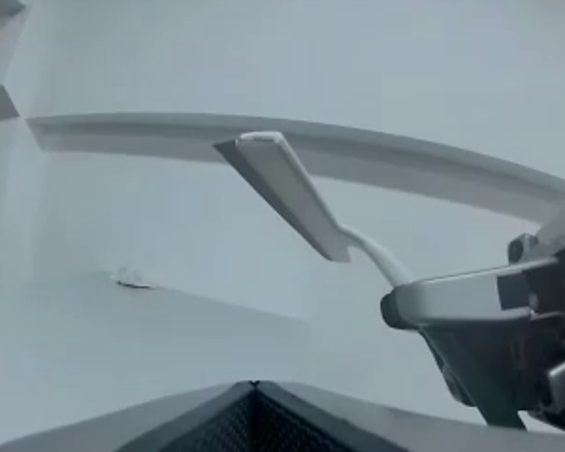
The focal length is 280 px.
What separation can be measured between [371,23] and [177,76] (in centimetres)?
80.4

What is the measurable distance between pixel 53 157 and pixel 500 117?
84.79 inches

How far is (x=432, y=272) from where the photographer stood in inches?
42.13

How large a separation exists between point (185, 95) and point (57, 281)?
36.03 inches

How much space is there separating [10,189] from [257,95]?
1.425m

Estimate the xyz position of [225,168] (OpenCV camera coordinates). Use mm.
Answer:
(-243, -248, 1192)

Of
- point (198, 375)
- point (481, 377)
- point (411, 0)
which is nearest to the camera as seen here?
point (481, 377)

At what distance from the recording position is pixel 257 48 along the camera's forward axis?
1.038 metres

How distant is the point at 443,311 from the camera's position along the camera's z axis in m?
0.145

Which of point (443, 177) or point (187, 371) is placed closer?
point (187, 371)

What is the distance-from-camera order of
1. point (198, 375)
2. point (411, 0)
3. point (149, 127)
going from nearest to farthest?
1. point (198, 375)
2. point (411, 0)
3. point (149, 127)

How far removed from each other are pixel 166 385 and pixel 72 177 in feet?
4.433

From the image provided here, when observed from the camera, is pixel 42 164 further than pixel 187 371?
Yes

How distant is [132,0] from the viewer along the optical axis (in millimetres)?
1136

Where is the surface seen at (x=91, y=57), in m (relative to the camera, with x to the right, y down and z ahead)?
(-0.934, -0.872, 1.146)

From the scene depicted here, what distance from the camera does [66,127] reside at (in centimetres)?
132.1

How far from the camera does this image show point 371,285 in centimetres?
109.6

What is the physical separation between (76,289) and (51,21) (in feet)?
5.236

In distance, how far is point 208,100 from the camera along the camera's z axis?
104.8 cm

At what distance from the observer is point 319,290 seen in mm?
1119

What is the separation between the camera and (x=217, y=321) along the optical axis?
2.991 feet

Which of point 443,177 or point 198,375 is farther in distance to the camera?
point 443,177

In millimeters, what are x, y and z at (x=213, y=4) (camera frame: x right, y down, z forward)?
(-282, -987, 1075)
